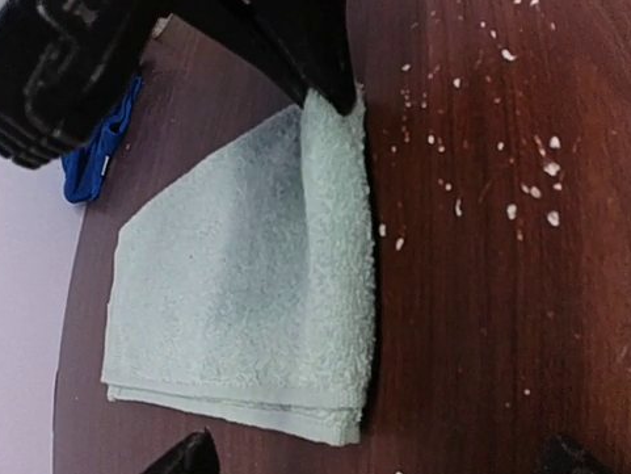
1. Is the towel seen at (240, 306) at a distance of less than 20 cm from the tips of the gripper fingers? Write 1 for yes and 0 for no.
1
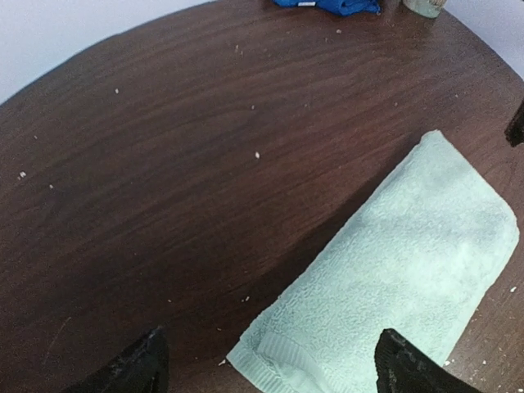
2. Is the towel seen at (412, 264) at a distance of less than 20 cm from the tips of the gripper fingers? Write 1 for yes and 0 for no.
1
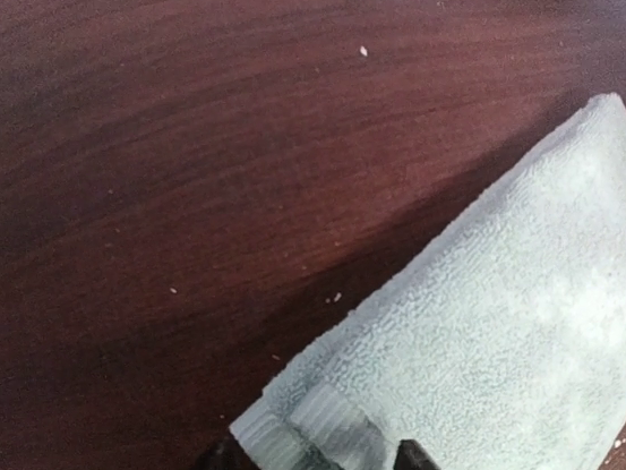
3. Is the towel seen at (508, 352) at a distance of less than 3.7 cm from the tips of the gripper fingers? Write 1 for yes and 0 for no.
0
